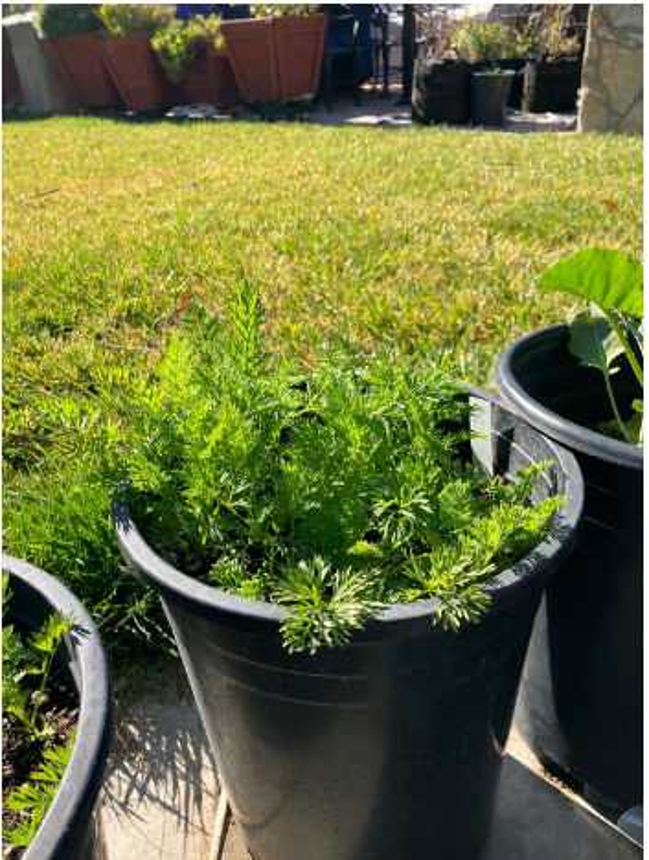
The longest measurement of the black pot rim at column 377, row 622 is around 29 cm.
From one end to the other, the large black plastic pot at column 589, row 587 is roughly 38 cm.
